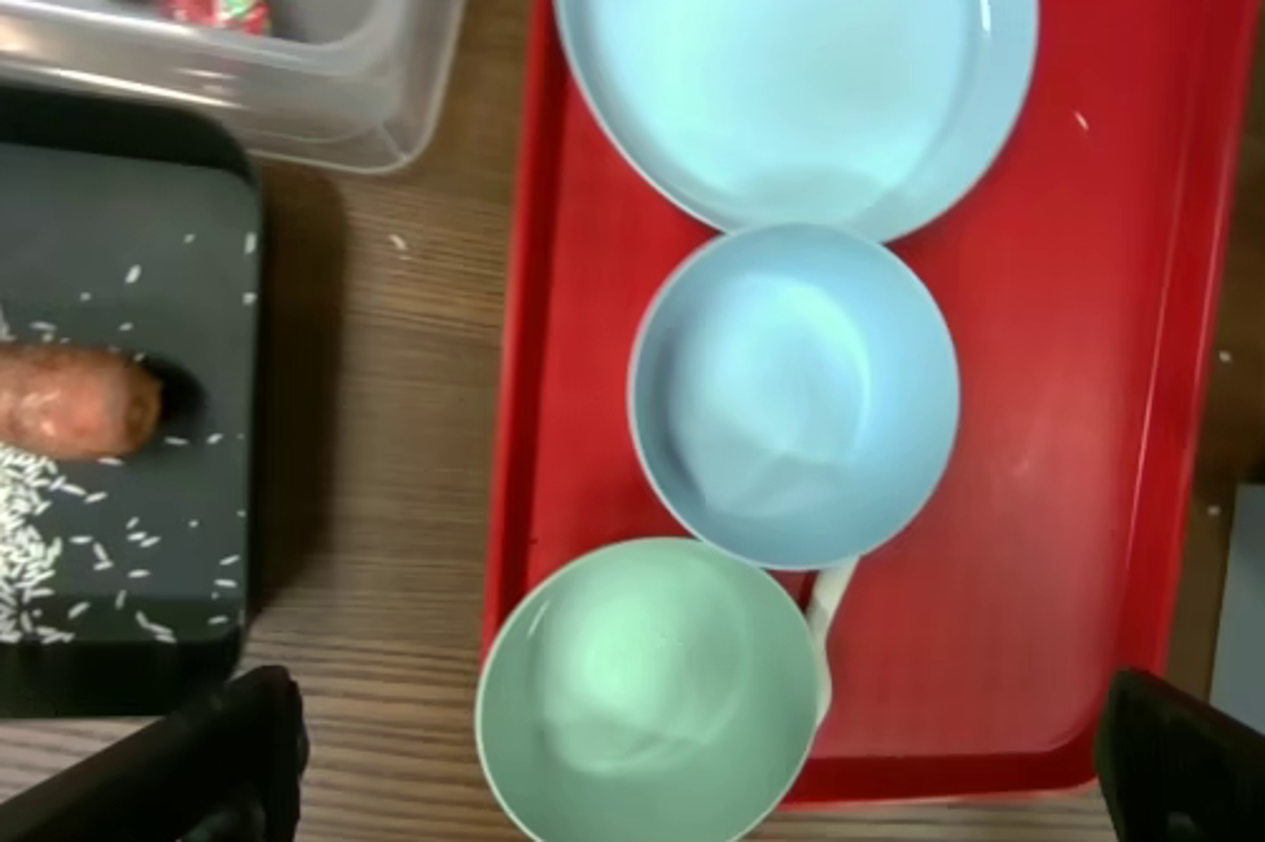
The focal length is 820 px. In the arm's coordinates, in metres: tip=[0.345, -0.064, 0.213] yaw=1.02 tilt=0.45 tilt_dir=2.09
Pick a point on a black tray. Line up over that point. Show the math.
Black tray: at (109, 177)
Going straight down, the gripper lands at: (572, 471)
Gap right in the picture ≈ -0.151 m
Gap up in the picture ≈ 0.101 m
Picture right, in the arm's axes = (cos(yaw), sin(yaw)) = (cos(1.02), sin(1.02)) = (0.523, 0.852)
Picture up, in the arm's axes = (-sin(yaw), cos(yaw)) = (-0.852, 0.523)
Move = gap right × picture right + gap up × picture up = -0.151 × (0.523, 0.852) + 0.101 × (-0.852, 0.523) = (-0.165, -0.076) m
Target = tip + move = (0.345, -0.064) + (-0.165, -0.076) = (0.180, -0.140) m
Distance to move = √((-0.165)² + (-0.076)²) = 0.182 m
Lined up before moving (within 0.02 m)? 0.182 ≥ 0.02, so no
